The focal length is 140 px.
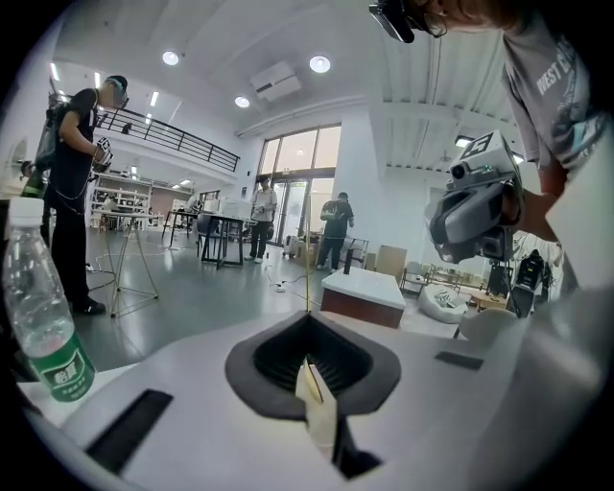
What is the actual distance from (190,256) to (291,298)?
1.939m

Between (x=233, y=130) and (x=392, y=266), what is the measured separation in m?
7.574

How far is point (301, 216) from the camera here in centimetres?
457.7

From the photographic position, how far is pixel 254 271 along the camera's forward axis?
2.102 metres

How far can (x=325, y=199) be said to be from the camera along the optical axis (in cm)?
419.9

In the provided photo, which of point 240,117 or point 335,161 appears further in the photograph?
point 240,117

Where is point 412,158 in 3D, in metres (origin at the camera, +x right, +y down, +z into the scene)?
(2.192, -1.762, 2.369)

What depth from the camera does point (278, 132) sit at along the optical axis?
4894mm

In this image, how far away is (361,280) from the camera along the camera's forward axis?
0.836 m

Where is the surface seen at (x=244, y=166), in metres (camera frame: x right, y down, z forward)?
(-2.642, -3.269, 5.461)

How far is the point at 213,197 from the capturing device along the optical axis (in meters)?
6.635

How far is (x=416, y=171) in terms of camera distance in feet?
8.840

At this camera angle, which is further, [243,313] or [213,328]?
[243,313]

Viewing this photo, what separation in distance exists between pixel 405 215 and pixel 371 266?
1.420 metres

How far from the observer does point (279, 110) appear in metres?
4.077

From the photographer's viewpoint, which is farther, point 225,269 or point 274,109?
point 274,109

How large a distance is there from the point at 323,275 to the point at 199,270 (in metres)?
1.955
